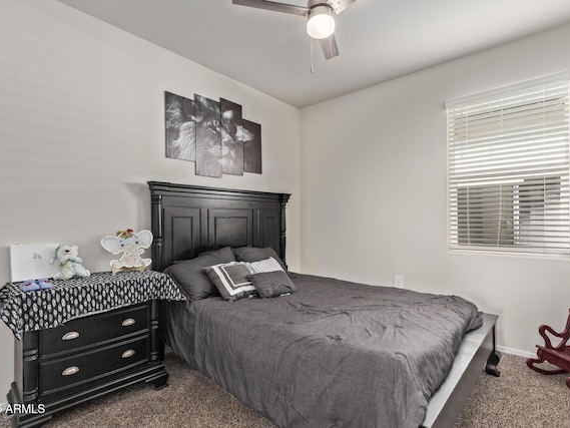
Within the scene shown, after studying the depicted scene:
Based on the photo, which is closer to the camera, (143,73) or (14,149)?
(14,149)

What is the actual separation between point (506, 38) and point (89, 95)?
3517mm

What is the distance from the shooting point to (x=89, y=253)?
243 centimetres

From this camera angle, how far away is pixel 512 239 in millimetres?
2783

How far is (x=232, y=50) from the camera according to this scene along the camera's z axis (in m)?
2.92

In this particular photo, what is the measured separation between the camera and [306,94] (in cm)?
393

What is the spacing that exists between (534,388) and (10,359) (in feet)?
11.7

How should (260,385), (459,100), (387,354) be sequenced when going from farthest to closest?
(459,100) → (260,385) → (387,354)

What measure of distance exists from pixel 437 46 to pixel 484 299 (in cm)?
239

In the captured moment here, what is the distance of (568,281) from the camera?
8.17 ft

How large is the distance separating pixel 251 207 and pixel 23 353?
224 cm

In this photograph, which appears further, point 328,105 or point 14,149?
point 328,105

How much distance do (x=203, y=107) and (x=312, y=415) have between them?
9.31 feet

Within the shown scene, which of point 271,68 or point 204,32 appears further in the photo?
point 271,68

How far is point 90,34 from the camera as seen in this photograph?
2477 mm

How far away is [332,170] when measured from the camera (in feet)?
13.3

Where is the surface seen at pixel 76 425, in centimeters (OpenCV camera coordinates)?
(-121, 123, 186)

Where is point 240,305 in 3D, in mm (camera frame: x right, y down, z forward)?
(-315, 658, 2267)

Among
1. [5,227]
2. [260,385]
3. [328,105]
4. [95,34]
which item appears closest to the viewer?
[260,385]

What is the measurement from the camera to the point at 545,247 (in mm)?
2606

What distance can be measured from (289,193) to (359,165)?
3.21 ft

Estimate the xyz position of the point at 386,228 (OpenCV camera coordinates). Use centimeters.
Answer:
(117, 16, 356)

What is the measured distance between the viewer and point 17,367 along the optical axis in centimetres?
199
